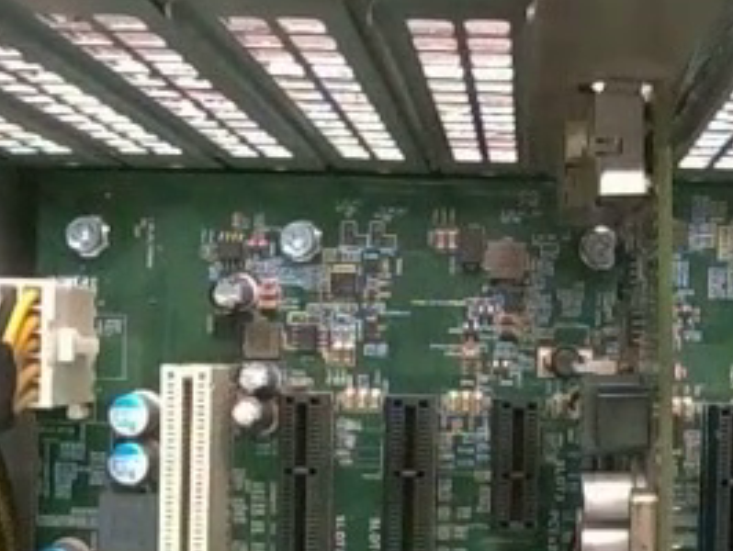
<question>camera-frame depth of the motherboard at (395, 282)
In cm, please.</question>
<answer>21.5 centimetres.</answer>
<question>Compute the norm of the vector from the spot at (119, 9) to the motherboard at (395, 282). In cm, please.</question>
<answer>10.1 centimetres.</answer>
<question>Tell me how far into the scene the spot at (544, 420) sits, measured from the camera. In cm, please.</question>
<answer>20.8 centimetres.</answer>
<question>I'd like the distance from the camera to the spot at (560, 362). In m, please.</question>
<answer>0.209 metres.</answer>
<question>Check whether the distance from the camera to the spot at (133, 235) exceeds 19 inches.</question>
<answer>No.</answer>
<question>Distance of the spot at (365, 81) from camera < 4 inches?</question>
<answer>No.</answer>
